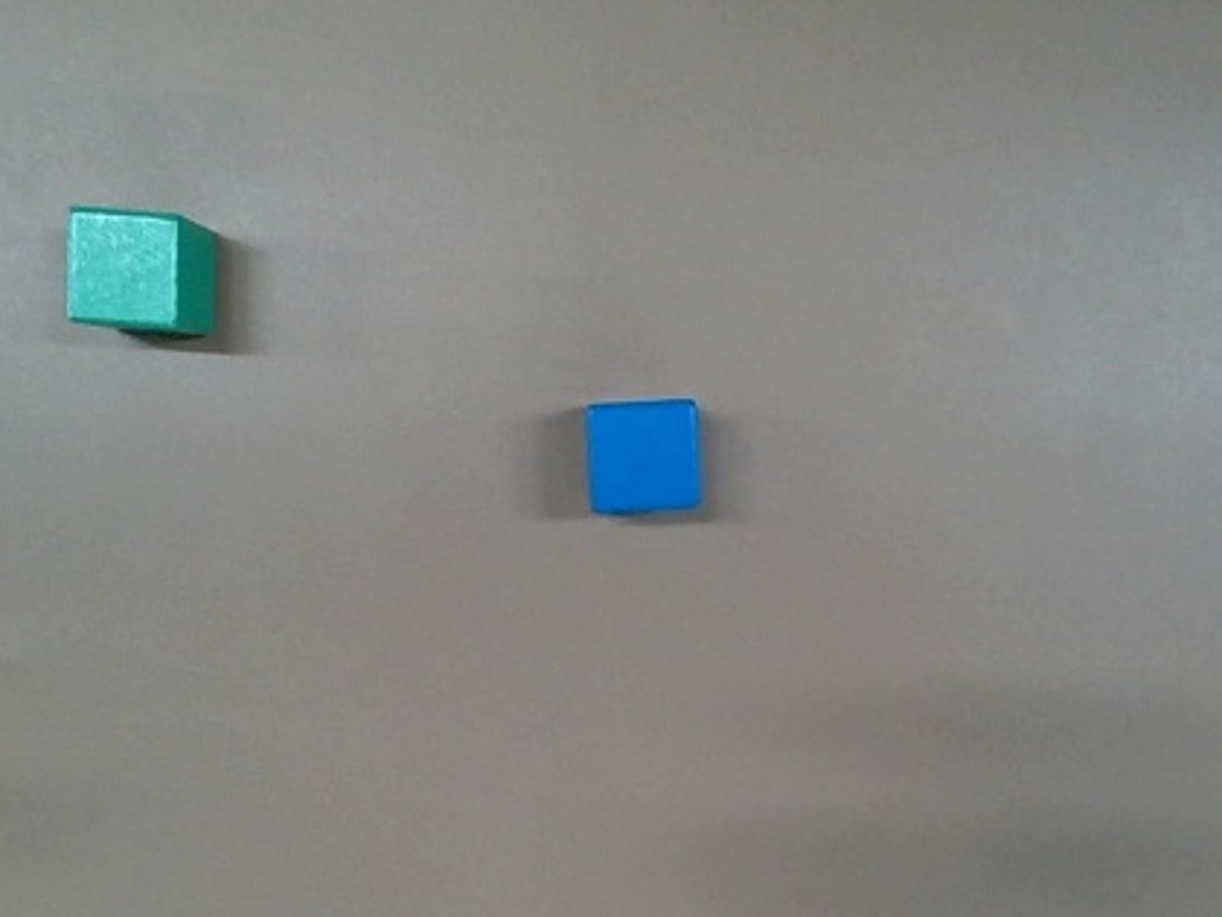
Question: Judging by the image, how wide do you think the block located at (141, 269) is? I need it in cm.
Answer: 6.1

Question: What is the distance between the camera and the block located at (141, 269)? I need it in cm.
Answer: 48.9

